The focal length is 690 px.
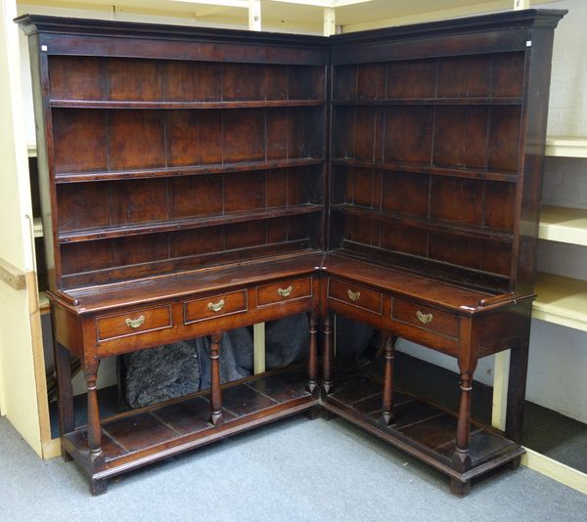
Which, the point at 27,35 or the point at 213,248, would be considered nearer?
the point at 27,35

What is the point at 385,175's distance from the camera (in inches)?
131

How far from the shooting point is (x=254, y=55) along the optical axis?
10.3ft

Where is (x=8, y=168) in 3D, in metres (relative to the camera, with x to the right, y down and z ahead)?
(-1.18, -0.38, 2.83)

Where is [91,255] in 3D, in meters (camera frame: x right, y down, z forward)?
(-0.88, -0.02, 2.99)

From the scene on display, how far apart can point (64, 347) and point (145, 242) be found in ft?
1.90

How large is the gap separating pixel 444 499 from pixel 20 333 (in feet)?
6.37

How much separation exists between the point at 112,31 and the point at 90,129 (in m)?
0.42

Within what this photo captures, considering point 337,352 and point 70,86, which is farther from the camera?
point 337,352

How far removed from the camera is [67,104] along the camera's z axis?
8.82ft

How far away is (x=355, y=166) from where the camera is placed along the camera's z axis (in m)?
3.38

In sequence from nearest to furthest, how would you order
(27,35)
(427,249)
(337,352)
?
(27,35), (427,249), (337,352)

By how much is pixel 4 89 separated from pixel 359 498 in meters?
2.15

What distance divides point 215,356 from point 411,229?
1095mm

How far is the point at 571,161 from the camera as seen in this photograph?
316cm

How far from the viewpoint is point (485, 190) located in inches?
114

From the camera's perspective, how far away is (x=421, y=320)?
110 inches

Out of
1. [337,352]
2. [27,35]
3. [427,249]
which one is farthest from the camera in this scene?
[337,352]

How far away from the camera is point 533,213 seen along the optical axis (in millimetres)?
2723

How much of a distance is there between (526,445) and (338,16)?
236 cm

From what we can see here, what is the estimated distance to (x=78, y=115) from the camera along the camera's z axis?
286cm

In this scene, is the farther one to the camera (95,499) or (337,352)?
(337,352)

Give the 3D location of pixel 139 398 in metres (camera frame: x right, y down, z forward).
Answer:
(-0.77, 0.69, 3.45)
